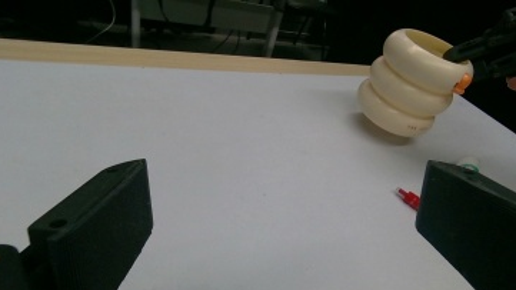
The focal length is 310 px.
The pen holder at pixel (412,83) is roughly 105 mm across.
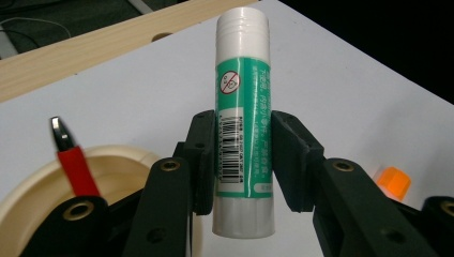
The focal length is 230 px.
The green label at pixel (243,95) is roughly 20 mm across.
